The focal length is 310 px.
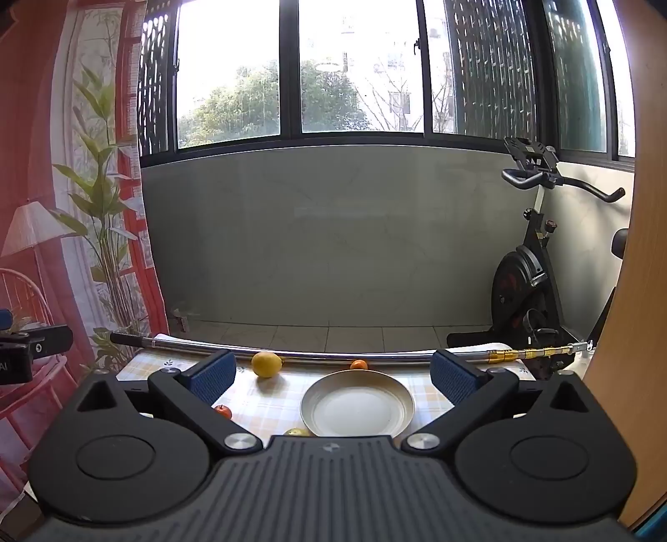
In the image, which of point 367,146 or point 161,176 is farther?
point 161,176

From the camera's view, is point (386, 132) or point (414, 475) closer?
point (414, 475)

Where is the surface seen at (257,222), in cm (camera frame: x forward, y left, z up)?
(157.6, 38.3, 27.6)

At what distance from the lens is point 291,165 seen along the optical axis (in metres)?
1.461

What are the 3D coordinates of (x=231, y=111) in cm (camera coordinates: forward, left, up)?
(153.1, 56.7, 92.9)

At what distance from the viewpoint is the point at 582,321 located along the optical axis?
3.352ft

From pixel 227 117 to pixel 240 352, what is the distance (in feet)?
4.734

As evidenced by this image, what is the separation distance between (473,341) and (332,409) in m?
1.206

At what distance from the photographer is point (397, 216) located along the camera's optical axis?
1.501 meters

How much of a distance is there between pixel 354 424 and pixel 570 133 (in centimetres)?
181.6

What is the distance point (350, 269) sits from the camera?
1.619 metres

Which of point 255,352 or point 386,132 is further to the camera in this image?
point 386,132

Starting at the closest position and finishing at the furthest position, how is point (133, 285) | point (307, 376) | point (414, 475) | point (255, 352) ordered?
1. point (414, 475)
2. point (307, 376)
3. point (255, 352)
4. point (133, 285)

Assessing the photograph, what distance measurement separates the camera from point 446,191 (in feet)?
4.695

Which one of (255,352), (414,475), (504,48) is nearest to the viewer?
(414,475)

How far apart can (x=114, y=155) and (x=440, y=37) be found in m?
1.710

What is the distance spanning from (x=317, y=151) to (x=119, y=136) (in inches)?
35.98

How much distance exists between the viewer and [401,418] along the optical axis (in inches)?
19.03

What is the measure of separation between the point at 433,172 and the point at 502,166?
384 mm

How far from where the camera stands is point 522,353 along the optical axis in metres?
0.597

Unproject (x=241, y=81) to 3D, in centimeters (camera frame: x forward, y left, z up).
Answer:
(146.0, 50.7, 109.6)

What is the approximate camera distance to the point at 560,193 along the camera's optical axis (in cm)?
118.5

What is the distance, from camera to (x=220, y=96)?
59.03 inches
